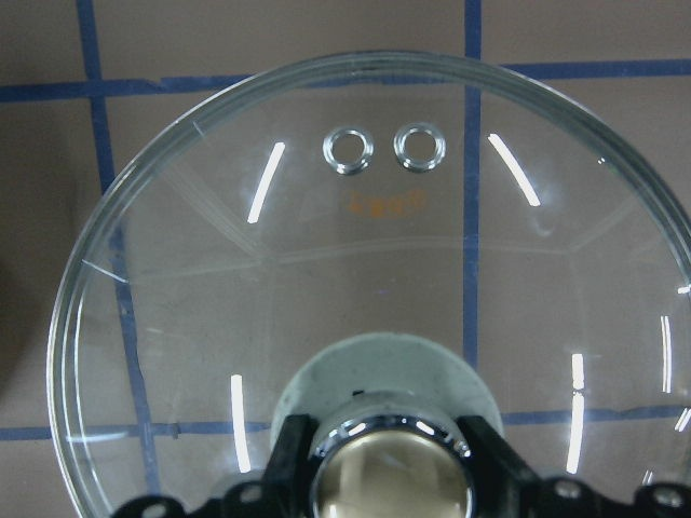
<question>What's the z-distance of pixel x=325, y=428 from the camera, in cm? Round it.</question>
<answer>14 centimetres</answer>
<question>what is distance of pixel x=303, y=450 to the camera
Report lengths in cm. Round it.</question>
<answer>14 centimetres</answer>
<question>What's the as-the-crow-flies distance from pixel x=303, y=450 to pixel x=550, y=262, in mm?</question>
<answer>260 millimetres</answer>
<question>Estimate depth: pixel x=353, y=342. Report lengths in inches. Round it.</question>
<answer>6 inches</answer>
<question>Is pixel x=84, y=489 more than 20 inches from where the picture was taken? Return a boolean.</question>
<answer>False</answer>
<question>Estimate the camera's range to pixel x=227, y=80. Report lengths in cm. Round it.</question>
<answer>31 centimetres</answer>
